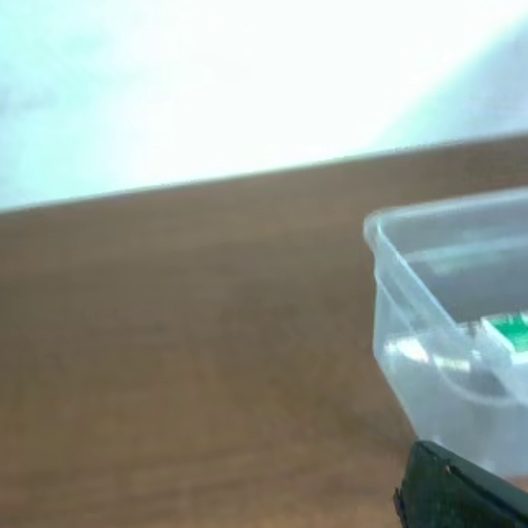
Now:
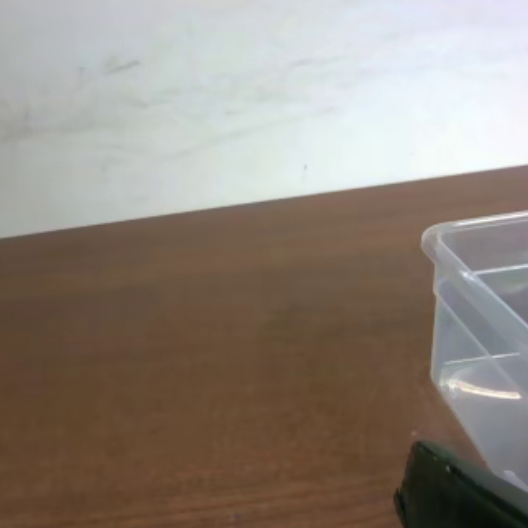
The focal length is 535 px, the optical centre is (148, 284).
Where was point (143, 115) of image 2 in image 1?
[106, 93]
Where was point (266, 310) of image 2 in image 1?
[225, 289]
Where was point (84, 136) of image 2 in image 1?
[47, 115]
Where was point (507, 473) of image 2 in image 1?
[435, 440]
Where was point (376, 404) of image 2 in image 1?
[323, 379]
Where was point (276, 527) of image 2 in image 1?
[228, 495]
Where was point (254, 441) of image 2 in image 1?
[211, 417]
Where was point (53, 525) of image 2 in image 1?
[24, 501]
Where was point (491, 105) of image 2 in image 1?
[443, 83]
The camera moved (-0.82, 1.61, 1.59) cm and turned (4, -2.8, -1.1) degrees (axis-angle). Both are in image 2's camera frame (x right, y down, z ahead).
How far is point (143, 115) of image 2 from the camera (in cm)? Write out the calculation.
In image 1: (106, 93)
Lens distortion: small
Without the rotation = (106, 93) rotated by (-4, 2.8, 1.1) degrees = (136, 134)
Disparity in y = 134 - 115 = 19 px
Pixels from centre = 134 - 284 = -150 px
Depth = (focal length * move down - pixels from centre * move ahead) / disparity = (535 * 1.61 - (-150) * 1.59) / 19 = (861.35 - (-238.5)) / 19 = 1099.85 / 19 = 57.9 cm
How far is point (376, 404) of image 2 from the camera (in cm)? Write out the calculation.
In image 1: (323, 379)
Lens distortion: small
Without the rotation = (323, 379) rotated by (-4, 2.8, 1.1) degrees = (353, 424)
Disparity in x = 353 - 376 = -23 px
Pixels from centre = 353 - 148 = 205 px
Depth = (focal length * move right - pixels from centre * move ahead) / disparity = (535 * (-0.82) - 205 * 1.59) / (-23) = (-438.7 - 325.95) / (-23) = -764.65 / (-23) = 33.2 cm
